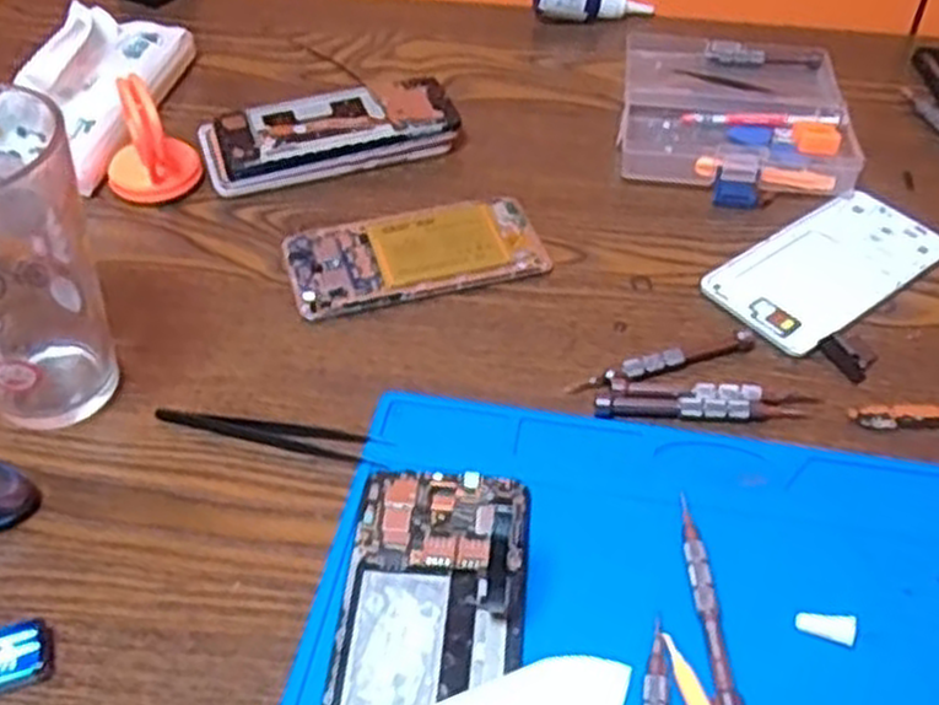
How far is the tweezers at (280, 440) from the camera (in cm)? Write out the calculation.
Edge pixels: (154, 415), (360, 450)
Physical size parallel to the image plane ≈ 9.9 cm
Apparent size = sqrt((360 - 154)^2 + (450 - 415)^2) = 209 px
Focal length ≈ 960 px
Depth = focal length * physical size / apparent size = 960 * 9.9 / 209 = 45.5 cm
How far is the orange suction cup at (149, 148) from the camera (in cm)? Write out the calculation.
Edge pixels: (137, 75), (137, 205)
Physical size parallel to the image plane ≈ 7.7 cm
Apparent size = 205 - 75 = 130 px
Depth = focal length * physical size / apparent size = 960 * 7.7 / 130 = 56.9 cm
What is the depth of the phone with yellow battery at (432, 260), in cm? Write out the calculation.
Edge pixels: (288, 282), (535, 230)
Physical size parallel to the image plane ≈ 14.4 cm
Apparent size = sqrt((535 - 288)^2 + (282 - 230)^2) = 252 px
Depth = focal length * physical size / apparent size = 960 * 14.4 / 252 = 54.9 cm
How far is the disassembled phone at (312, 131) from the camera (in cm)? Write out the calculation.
Edge pixels: (203, 160), (456, 107)
Physical size parallel to the image plane ≈ 16.8 cm
Apparent size = sqrt((456 - 203)^2 + (160 - 107)^2) = 258 px
Depth = focal length * physical size / apparent size = 960 * 16.8 / 258 = 62.5 cm
